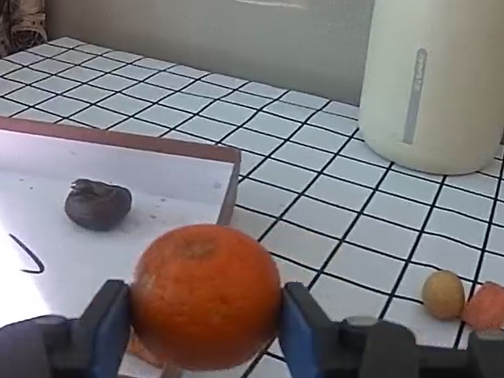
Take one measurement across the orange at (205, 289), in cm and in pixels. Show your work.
Real size ≈ 3.4 cm
Opposite edges: (205, 225), (205, 369)
Size in pixels = 369 − 225 = 144 px
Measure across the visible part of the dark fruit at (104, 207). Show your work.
Real size ≈ 4.1 cm
Opposite edges: (66, 200), (128, 212)
Size in pixels = √((128 − 66)² + (212 − 200)²) = 63 px
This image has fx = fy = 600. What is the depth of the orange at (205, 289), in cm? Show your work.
Depth = focal length × real size ÷ size in pixels = 600 × 3.4 ÷ 144 = 14.2 cm
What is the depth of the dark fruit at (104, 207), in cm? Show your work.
Depth = focal length × real size ÷ size in pixels = 600 × 4.1 ÷ 63 = 39.0 cm
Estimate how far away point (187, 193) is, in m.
0.418
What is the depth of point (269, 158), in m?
0.493
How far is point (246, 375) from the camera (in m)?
0.283
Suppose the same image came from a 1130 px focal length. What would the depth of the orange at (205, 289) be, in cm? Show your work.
Depth = focal length × real size ÷ size in pixels = 1130 × 3.4 ÷ 144 = 26.7 cm
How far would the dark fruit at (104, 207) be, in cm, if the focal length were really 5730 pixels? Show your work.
Depth = focal length × real size ÷ size in pixels = 5730 × 4.1 ÷ 63 = 372.9 cm
